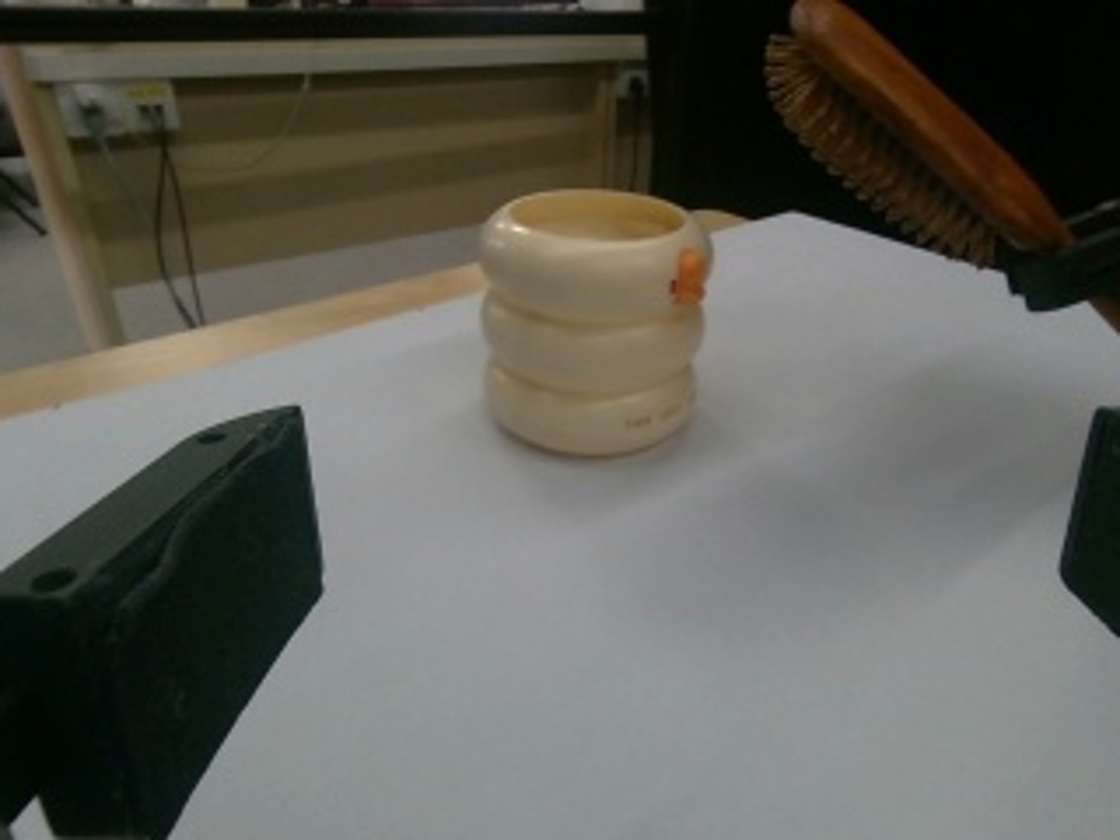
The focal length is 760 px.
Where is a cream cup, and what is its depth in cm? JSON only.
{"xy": [596, 320], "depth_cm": 30.9}
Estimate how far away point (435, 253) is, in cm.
177.9
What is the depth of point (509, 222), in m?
0.319
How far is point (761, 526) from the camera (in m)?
0.311
